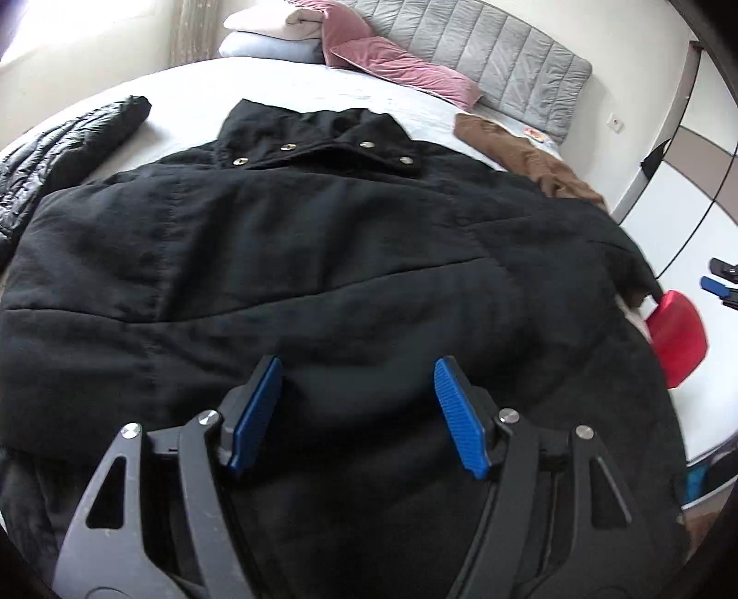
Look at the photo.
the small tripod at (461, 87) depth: not in frame
